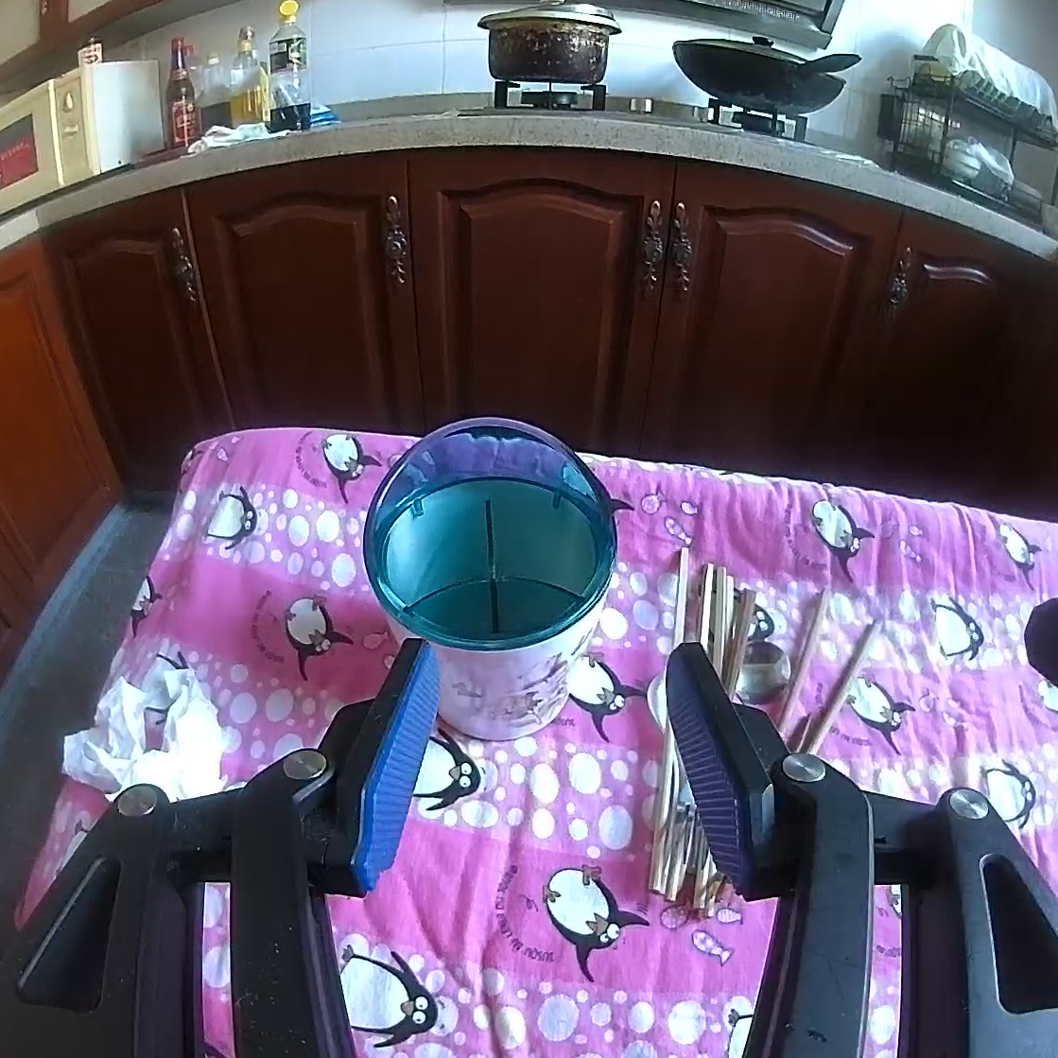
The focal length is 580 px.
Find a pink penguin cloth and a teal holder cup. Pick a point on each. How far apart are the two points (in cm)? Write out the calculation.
Pink penguin cloth: at (570, 999), depth: about 20.5 cm
Teal holder cup: at (492, 529), depth: about 31.7 cm
Gap in the image plane: about 22.4 cm
Depth gap = 31.7 - 20.5 = 11.2 cm
Straight-line distance = sqrt(gap in the image plane^2 + depth gap^2) = sqrt(22.4^2 + 11.2^2) = 25.0 cm
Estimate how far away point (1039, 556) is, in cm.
38.0
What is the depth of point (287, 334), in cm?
91.6
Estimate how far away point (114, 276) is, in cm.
79.7
